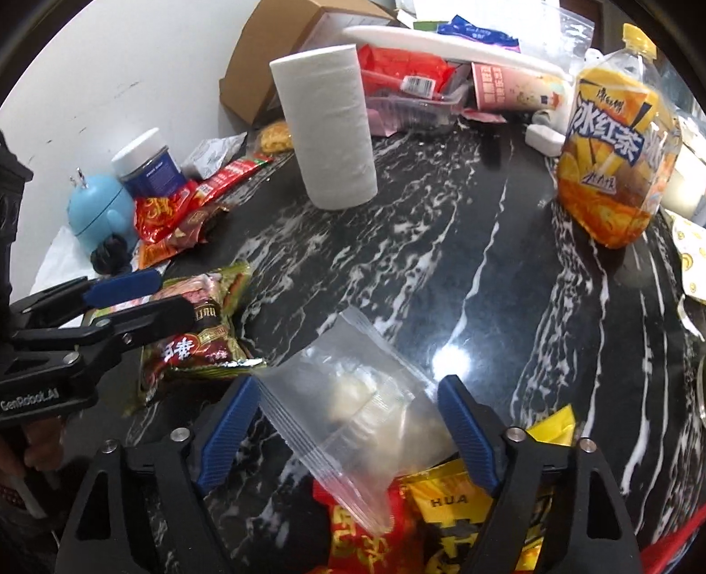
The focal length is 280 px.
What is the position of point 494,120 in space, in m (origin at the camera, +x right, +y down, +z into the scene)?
(0.178, -0.212, 0.269)

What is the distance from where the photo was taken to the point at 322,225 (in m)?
0.212

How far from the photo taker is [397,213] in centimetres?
20.9

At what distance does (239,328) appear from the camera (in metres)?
0.165

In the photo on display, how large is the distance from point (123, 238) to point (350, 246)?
245 millimetres

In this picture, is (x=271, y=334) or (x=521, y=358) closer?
(x=521, y=358)

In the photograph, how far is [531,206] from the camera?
0.199 meters

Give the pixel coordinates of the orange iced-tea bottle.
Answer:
[618, 144]

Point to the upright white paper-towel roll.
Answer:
(327,131)

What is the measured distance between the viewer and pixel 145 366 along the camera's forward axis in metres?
0.110

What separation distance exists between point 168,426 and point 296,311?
0.375ft

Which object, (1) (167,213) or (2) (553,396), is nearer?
(2) (553,396)

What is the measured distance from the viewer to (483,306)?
15.0 centimetres

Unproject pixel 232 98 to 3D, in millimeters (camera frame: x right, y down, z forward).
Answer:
(-186, -301, 330)

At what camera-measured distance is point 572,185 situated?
169 mm

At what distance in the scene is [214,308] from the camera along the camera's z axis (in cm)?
13.2

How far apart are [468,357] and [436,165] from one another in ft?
0.643

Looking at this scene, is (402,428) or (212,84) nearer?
(402,428)

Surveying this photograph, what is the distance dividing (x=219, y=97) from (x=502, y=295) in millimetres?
478
